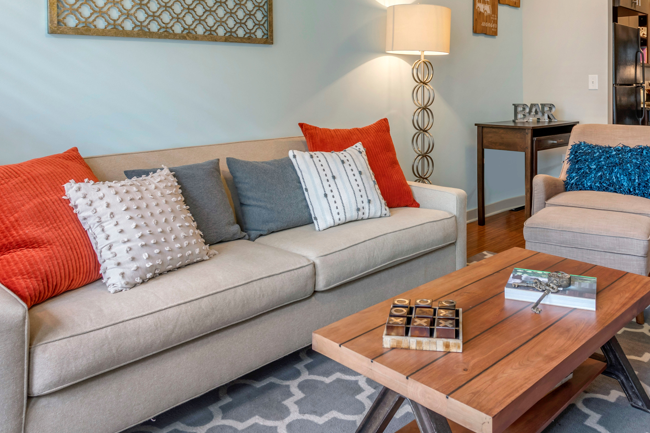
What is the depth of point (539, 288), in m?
1.832
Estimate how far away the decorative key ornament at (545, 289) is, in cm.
185.8
